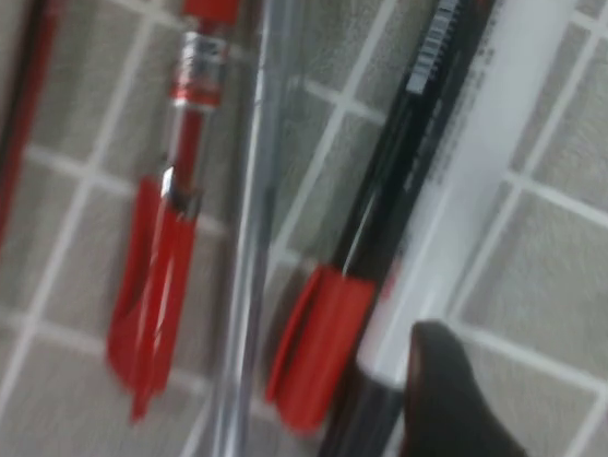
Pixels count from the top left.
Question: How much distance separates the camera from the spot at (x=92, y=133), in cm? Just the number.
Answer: 15.0

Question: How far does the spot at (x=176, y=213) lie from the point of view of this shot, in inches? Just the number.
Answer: 5.7

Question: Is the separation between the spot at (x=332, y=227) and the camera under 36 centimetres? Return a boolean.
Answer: true

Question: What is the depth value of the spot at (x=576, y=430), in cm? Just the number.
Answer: 17.6

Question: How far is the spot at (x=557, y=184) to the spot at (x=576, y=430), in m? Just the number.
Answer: 0.067

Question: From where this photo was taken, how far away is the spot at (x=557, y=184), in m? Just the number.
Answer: 0.162

